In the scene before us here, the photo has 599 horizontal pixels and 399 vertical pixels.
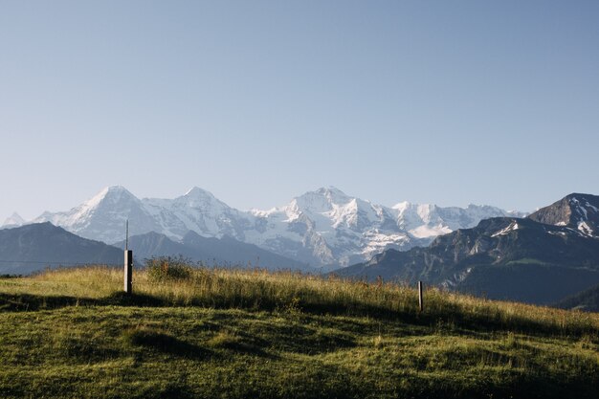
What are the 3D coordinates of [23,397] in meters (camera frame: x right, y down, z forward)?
(-7.25, 5.20, 14.65)

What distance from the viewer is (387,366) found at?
1962 centimetres

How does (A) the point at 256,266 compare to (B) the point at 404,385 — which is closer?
(B) the point at 404,385

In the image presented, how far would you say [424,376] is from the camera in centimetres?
1902

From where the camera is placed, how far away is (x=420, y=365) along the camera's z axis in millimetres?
20406

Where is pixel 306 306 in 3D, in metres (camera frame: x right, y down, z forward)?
(0.38, 5.64, 29.34)

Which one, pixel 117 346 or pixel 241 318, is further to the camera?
pixel 241 318

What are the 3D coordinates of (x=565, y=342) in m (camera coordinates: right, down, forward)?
(13.49, 7.22, 28.25)

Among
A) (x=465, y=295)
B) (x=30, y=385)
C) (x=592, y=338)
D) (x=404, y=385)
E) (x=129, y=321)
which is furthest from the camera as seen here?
(x=465, y=295)

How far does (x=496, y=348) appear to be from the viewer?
2369 cm

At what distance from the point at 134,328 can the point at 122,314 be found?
113 inches

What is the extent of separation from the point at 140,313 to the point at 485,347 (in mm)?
14525

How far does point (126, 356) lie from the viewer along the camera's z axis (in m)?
18.3

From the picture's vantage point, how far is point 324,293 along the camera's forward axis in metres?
30.8

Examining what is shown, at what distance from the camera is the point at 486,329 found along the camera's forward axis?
2975 cm

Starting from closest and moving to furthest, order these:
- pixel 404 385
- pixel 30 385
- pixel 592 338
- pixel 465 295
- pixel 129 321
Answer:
pixel 30 385 < pixel 404 385 < pixel 129 321 < pixel 592 338 < pixel 465 295

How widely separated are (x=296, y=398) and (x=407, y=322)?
1368 centimetres

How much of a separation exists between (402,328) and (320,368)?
8.59m

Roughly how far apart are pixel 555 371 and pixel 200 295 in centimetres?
1649

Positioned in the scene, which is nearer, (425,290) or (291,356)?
(291,356)

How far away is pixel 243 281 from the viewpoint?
31500mm

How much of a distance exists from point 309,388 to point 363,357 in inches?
157

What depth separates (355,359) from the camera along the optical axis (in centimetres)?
2009
